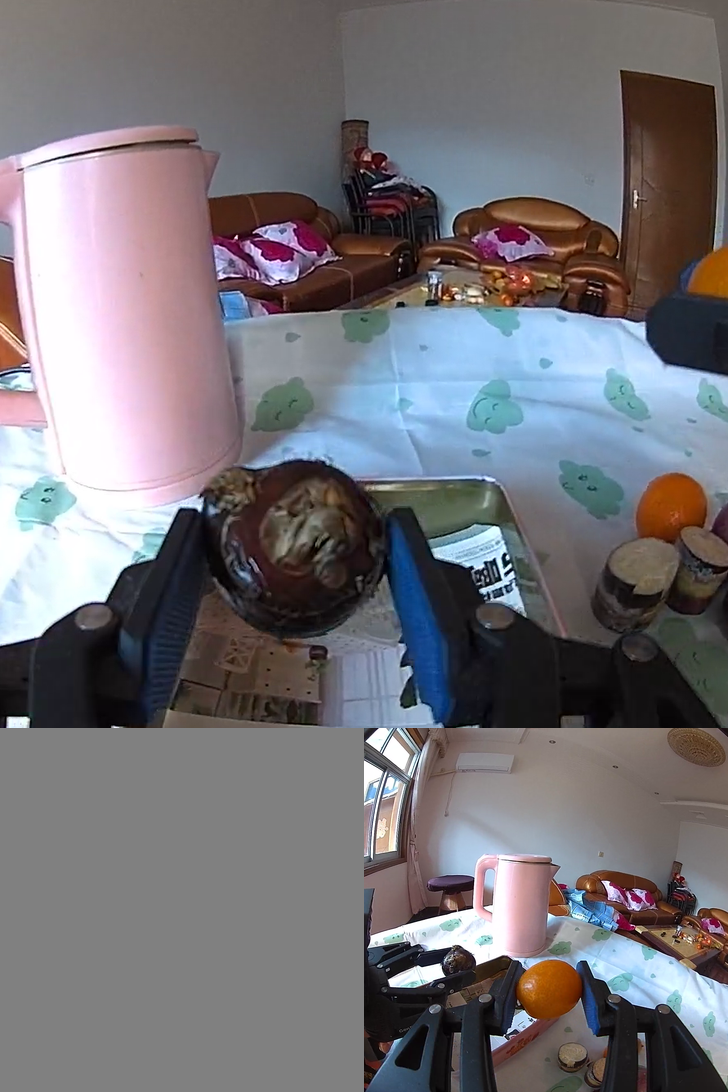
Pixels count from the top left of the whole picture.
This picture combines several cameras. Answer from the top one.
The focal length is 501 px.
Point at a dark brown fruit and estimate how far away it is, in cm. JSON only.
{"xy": [297, 559], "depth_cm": 9.9}
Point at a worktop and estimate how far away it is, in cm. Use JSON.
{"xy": [390, 391], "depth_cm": 41.1}
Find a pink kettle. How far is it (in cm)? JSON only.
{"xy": [121, 318], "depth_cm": 26.6}
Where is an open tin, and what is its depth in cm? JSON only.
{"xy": [496, 497], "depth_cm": 22.8}
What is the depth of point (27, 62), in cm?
183.9
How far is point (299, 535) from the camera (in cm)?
10.1
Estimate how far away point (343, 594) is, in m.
0.100
